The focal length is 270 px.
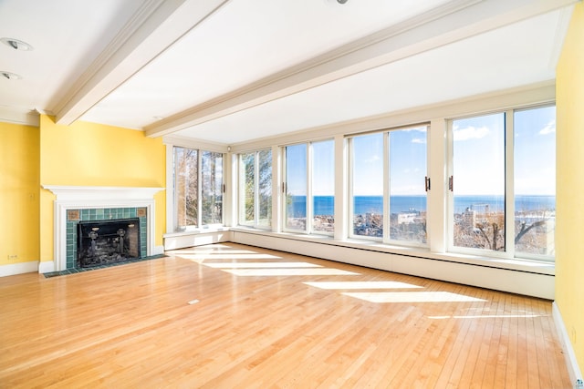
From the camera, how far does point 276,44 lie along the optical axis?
243 centimetres

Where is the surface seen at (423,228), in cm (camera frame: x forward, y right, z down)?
(448, 215, 55)

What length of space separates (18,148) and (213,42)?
4459 millimetres

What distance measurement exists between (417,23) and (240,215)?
20.7 ft

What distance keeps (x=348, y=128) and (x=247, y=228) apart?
374 cm

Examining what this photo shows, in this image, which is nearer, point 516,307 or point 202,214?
point 516,307

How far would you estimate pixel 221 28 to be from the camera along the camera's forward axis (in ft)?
7.22

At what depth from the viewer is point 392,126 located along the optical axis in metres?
4.65

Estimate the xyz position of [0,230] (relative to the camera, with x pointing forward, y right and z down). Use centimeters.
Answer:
(442, -469, 59)

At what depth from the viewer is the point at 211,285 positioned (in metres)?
3.89

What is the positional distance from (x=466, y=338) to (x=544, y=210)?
2.16 meters

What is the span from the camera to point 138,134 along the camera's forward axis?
5.70 metres

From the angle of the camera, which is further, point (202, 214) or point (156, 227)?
point (202, 214)

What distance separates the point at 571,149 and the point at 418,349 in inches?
77.3

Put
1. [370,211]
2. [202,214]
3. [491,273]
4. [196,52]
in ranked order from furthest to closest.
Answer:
[202,214] > [370,211] > [491,273] > [196,52]

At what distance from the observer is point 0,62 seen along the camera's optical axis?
2.79 meters

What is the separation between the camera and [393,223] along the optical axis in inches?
189

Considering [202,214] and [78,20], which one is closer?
[78,20]

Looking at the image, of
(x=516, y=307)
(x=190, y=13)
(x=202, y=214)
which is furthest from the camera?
(x=202, y=214)

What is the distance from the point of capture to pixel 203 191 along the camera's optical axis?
7031 mm

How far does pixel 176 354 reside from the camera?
2.22m

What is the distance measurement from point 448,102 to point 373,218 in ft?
7.32

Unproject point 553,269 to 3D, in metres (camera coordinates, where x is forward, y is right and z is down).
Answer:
(3.20, 3.04, 0.87)
